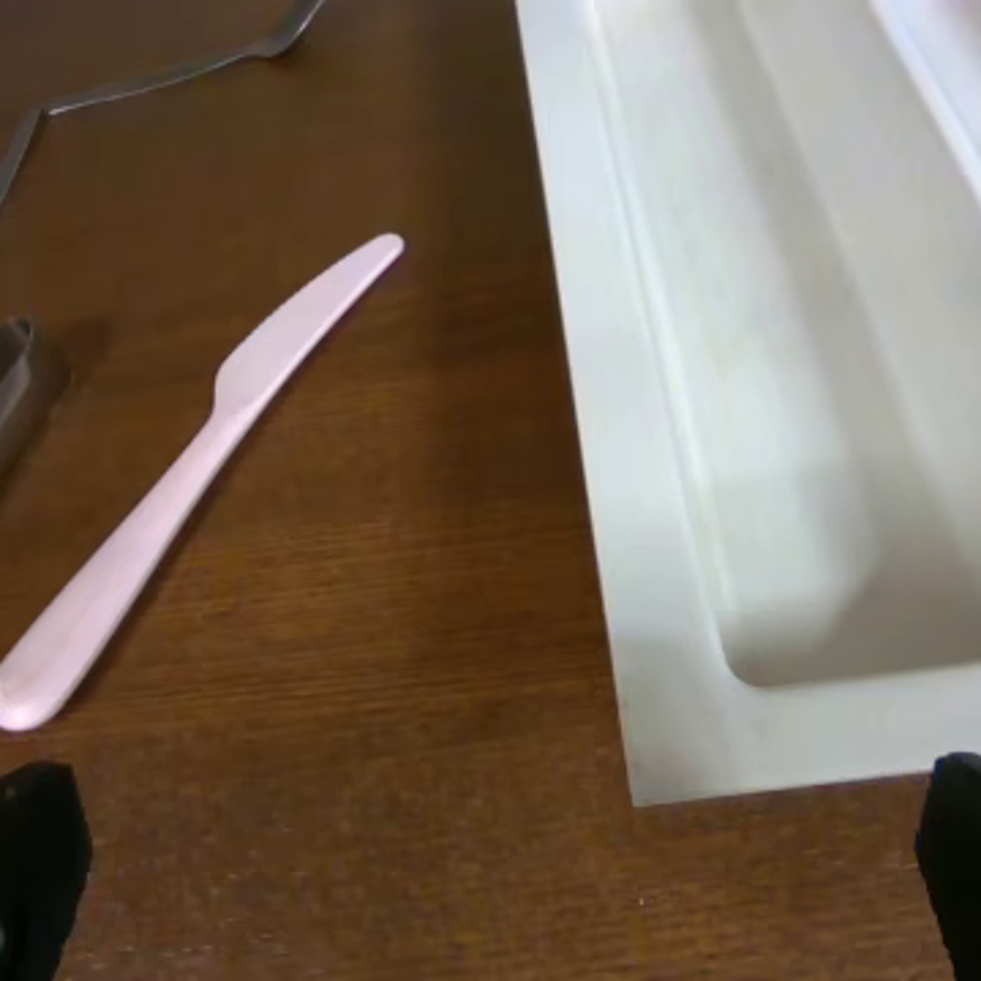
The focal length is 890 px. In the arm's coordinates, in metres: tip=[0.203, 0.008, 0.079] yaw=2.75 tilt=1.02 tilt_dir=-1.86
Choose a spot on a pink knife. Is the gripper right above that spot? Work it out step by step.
Pink knife: pixel (55, 652)
Spot straight below the gripper: (579, 915)
Error right in the picture ≈ -0.128 m
Error up in the picture ≈ 0.060 m
Picture right, in the arm's axes = (cos(yaw), sin(yaw)) = (cos(2.75), sin(2.75)) = (-0.924, 0.382)
Picture up, in the arm's axes = (-sin(yaw), cos(yaw)) = (-0.382, -0.924)
Move = error right × picture right + error up × picture up = -0.128 × (-0.924, 0.382) + 0.060 × (-0.382, -0.924) = (0.095, -0.104) m
Target = tip + move = (0.203, 0.008) + (0.095, -0.104) = (0.298, -0.096) m
Distance to move = √(0.095² + (-0.104)²) = 0.141 m
Lined up (within 0.02 m)? 0.141 ≥ 0.02, so no
